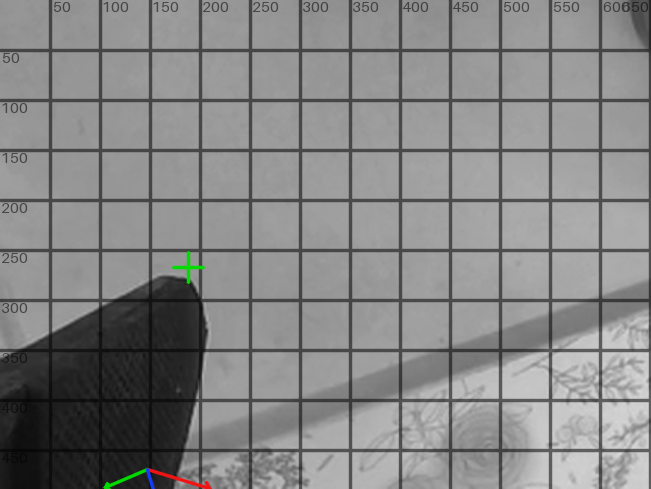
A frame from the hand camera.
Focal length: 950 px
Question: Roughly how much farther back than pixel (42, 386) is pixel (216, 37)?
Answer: 27.9 centimetres

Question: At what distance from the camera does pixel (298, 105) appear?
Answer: 39.1 centimetres

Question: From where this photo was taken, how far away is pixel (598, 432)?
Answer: 43.0 centimetres

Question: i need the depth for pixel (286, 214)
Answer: 40.0 centimetres

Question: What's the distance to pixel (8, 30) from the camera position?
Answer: 38.1 centimetres

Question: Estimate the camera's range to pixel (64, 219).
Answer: 39.5 centimetres

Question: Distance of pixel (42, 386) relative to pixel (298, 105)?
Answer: 29.5 centimetres

